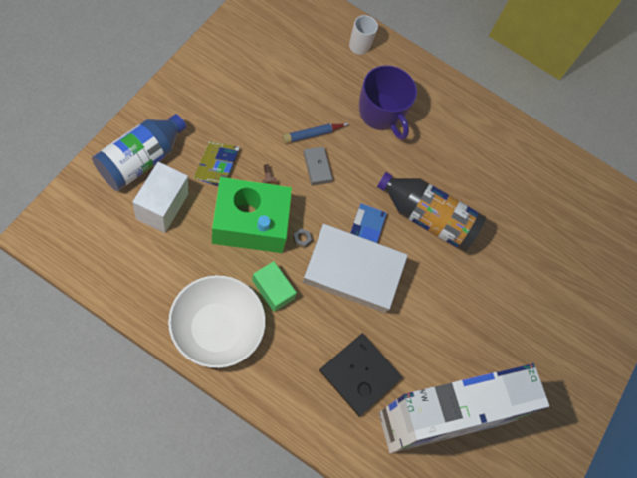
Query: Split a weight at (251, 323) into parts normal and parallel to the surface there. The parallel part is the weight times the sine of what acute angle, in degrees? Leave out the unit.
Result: 48
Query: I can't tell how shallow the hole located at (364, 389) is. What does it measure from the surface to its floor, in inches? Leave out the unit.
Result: 0.4
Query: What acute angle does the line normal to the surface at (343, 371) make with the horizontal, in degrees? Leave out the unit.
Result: 90
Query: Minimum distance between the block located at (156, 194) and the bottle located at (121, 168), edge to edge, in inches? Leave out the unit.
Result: 0.6
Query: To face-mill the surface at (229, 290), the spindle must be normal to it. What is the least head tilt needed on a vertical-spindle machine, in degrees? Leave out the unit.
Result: 53
